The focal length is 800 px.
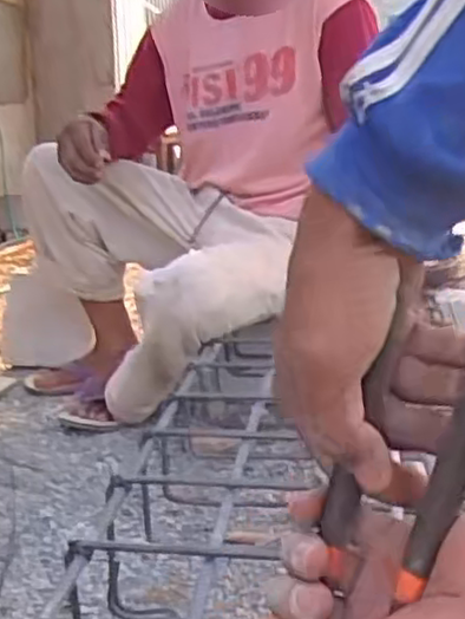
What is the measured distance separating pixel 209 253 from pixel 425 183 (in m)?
0.761

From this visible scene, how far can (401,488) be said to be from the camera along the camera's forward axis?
35.2 centimetres

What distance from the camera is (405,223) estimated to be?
0.321 m

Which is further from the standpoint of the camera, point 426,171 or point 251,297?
point 251,297

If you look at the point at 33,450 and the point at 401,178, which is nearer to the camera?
the point at 401,178

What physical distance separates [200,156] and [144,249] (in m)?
0.191

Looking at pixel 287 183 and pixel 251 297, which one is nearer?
pixel 251 297

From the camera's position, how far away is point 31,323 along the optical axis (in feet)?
5.212

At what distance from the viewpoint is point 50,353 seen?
1655 mm

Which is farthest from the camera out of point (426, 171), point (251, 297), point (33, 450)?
point (33, 450)

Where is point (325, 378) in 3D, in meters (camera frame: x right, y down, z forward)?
(0.035, 0.026, 0.302)

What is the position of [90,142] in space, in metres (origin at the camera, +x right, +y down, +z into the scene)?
(-0.210, -0.246, 1.194)

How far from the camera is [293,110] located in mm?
1314

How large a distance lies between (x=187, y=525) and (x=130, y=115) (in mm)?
748

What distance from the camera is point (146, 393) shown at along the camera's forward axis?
120.7 centimetres

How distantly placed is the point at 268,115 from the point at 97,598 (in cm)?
80.2

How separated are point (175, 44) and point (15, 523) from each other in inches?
31.76

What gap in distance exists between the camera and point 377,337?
0.307 m

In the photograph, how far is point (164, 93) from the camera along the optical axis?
1379mm

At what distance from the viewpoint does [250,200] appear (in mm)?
1310

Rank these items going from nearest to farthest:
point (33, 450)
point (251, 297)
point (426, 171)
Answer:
point (426, 171) < point (251, 297) < point (33, 450)

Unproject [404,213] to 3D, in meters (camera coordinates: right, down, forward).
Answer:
(0.068, -0.038, 0.318)

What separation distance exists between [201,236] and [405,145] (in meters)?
1.042
